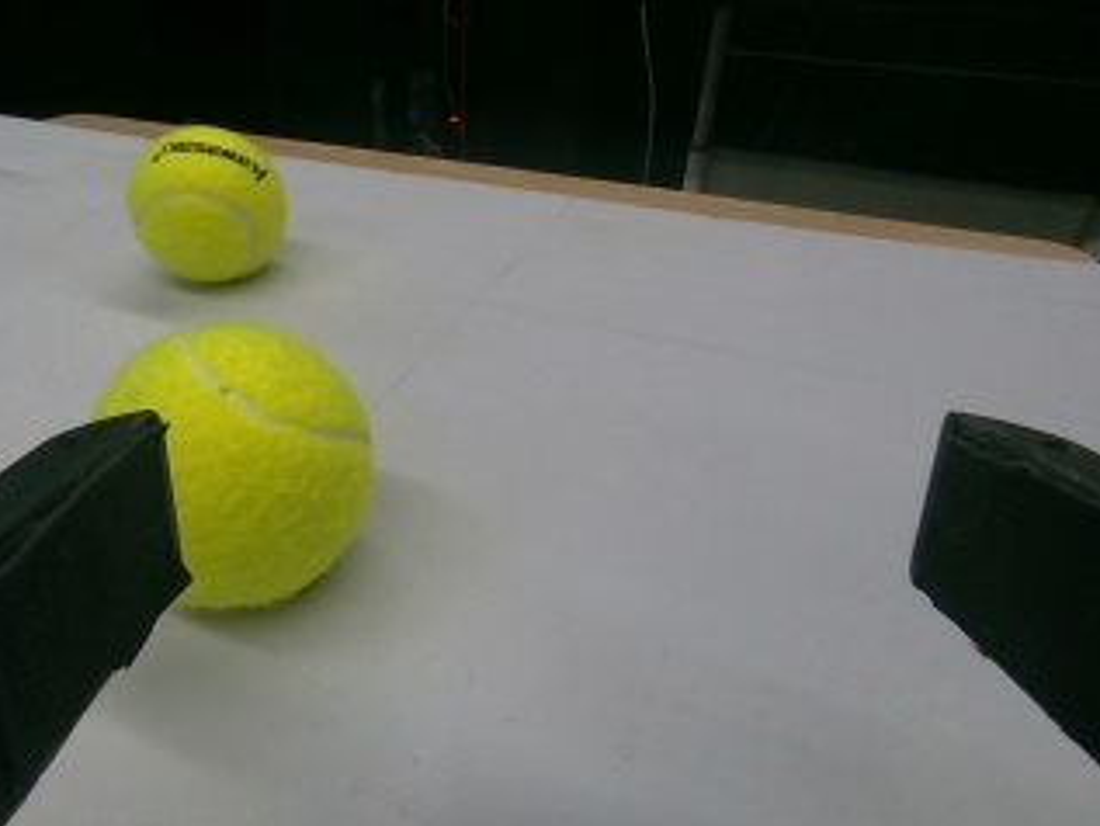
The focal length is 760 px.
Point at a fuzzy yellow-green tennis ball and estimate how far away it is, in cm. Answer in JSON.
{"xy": [255, 400], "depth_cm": 15.7}
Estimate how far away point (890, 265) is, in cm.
36.3
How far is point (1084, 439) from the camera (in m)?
0.251
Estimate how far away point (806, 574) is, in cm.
19.9
